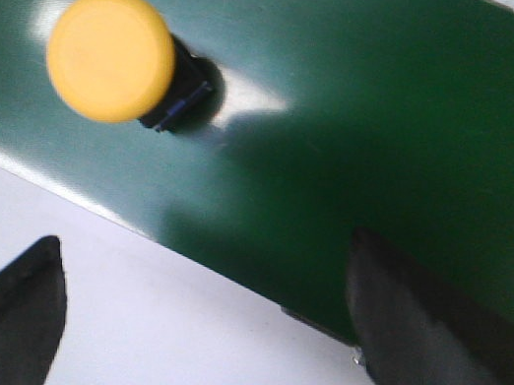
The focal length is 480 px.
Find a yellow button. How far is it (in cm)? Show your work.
Pixel: (111, 44)
Edges: (46, 56), (173, 56)
Apparent size = 173 - 46 = 127 px
Real size ≈ 3.7 cm
Depth = focal length · real size / apparent size = 480 · 3.7 / 127 = 14.0 cm
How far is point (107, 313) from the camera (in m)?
0.291
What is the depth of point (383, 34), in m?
0.202
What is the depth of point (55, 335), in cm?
10.6
